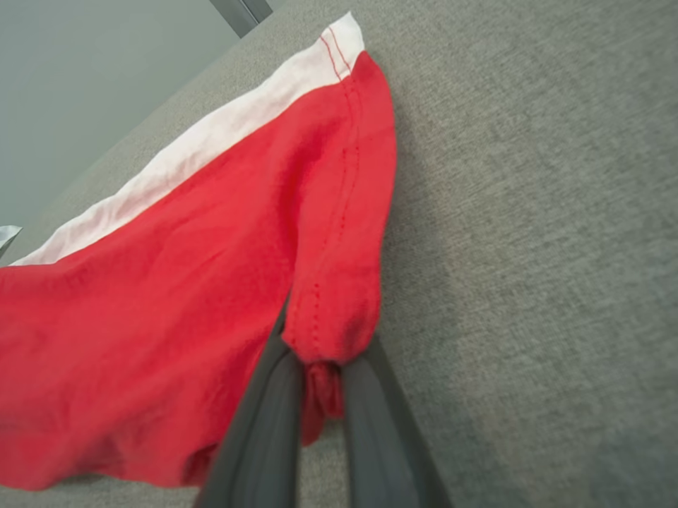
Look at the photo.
- distance from the garment at 140,339 to the point at 669,50 (centimeters): 20.9
- distance from the point at 35,81 to the point at 116,426 (centimeters): 68.5
- distance from the point at 510,288 to the point at 657,201 (centimeters): 3.9
